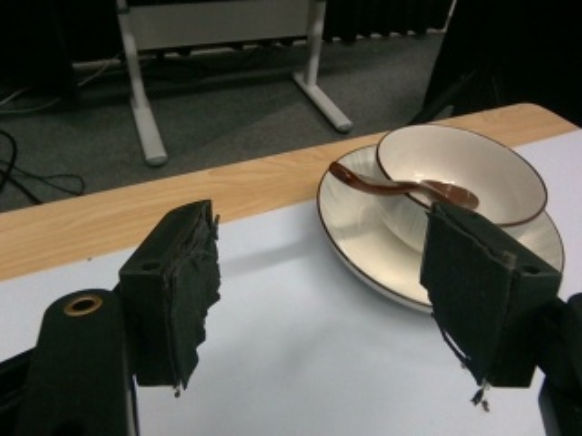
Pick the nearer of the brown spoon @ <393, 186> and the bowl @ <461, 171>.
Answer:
The brown spoon
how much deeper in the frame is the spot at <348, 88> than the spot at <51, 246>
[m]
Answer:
1.532 meters
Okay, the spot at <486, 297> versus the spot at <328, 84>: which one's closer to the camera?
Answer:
The spot at <486, 297>
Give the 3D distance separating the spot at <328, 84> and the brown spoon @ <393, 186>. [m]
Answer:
1.708 meters
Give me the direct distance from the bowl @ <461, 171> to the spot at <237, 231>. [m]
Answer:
0.183 meters
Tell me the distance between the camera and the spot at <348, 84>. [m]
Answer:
1.872 meters
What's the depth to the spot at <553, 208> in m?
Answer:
0.366 meters
